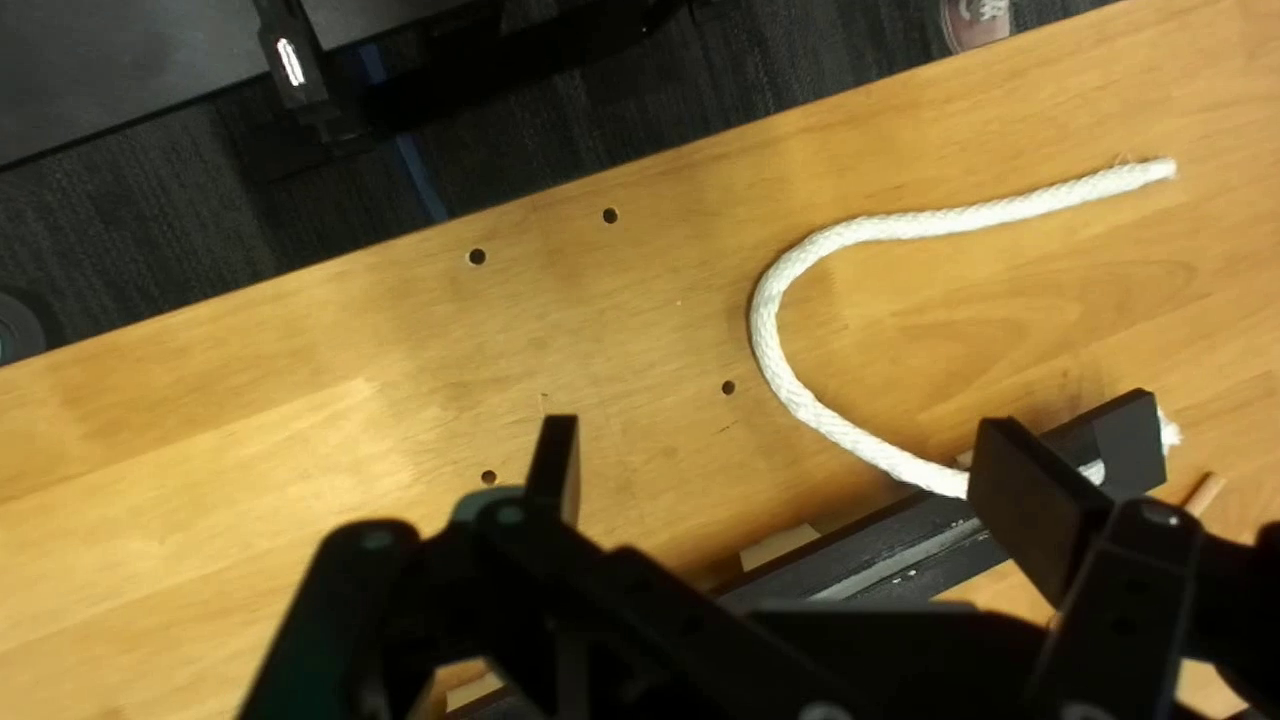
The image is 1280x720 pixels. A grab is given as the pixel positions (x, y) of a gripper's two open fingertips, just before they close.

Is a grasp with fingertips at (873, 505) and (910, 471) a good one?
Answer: No

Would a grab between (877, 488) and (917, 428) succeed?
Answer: Yes

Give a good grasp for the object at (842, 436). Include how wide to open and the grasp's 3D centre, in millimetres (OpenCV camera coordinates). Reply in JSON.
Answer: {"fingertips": [[807, 445], [846, 399]], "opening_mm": 39, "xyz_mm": [120, 39, 482]}

